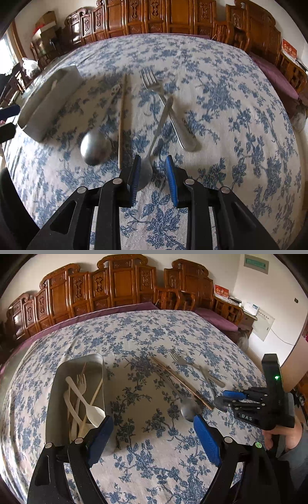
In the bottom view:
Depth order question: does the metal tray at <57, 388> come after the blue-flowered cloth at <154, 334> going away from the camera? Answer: No
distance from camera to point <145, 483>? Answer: Point <145, 483> has a depth from the camera of 0.143 meters.
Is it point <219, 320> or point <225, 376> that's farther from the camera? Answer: Ranking point <219, 320> and point <225, 376> by depth, the farther comes out as point <219, 320>.
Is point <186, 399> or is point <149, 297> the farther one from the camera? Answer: Of the two, point <186, 399> and point <149, 297>, the farther is point <149, 297>.
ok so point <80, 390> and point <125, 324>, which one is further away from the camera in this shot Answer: In this photo, of point <80, 390> and point <125, 324>, the more distant one is point <125, 324>.
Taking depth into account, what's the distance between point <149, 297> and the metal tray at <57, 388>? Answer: Measured in 3D, the distance from point <149, 297> to the metal tray at <57, 388> is 1.260 meters.
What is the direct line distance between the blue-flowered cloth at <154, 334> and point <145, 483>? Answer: Point <145, 483> lies at a distance from the blue-flowered cloth at <154, 334> of about 0.428 meters.
